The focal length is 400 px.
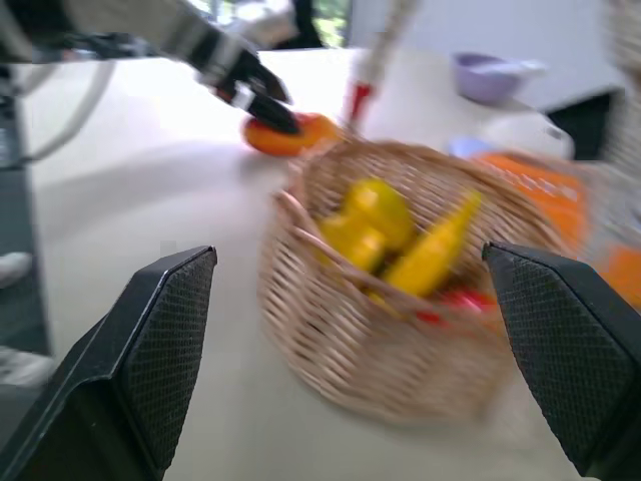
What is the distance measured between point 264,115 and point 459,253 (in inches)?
9.30

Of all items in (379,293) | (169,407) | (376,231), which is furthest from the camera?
(376,231)

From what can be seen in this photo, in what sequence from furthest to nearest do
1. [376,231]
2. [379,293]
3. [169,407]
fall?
[376,231]
[379,293]
[169,407]

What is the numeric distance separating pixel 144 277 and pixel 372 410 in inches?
7.50

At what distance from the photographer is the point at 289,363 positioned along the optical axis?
0.820 feet

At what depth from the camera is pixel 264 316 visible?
10.66 inches

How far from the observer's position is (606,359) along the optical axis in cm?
6.0

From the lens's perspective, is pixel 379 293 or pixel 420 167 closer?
pixel 379 293

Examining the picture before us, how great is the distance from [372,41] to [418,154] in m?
0.095

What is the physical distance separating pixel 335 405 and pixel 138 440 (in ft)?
0.671

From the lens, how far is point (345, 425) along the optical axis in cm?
24.0

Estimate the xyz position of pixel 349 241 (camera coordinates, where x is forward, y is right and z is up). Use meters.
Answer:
(0.283, 0.024, -0.001)

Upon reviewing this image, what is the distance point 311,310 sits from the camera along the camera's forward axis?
0.707 ft

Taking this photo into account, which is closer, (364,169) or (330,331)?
(330,331)

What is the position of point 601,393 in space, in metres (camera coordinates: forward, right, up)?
(0.061, 0.045, -0.024)

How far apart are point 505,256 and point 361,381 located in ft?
0.480

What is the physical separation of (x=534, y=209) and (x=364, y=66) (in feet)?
0.490

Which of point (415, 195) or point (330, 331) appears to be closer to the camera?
point (330, 331)

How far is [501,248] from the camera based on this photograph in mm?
97

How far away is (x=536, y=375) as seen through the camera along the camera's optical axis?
0.262ft

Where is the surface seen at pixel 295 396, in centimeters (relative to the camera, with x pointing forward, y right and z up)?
(25.0, -1.2, -9.9)

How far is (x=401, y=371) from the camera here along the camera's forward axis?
20.4 cm

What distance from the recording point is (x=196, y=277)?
0.288 ft
